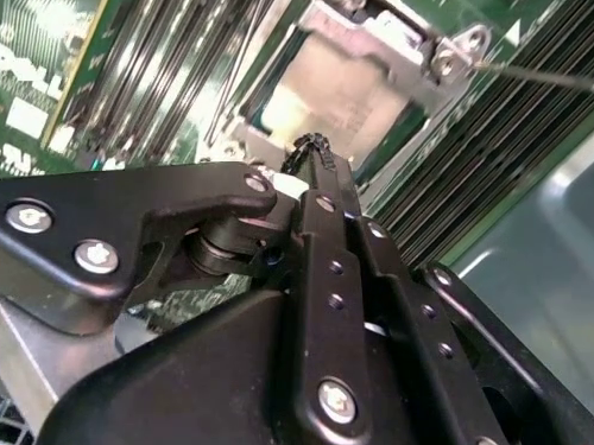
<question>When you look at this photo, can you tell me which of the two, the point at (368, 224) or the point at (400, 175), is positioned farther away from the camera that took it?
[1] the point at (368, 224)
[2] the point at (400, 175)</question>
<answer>[2]</answer>
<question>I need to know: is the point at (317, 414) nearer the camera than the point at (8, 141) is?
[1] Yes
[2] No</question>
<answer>[1]</answer>
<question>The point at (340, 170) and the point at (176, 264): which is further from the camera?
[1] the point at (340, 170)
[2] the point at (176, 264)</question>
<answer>[1]</answer>
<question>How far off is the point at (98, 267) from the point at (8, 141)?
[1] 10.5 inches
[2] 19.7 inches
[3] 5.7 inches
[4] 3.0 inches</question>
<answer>[3]</answer>
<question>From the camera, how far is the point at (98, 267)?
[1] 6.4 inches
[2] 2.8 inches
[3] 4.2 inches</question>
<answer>[2]</answer>
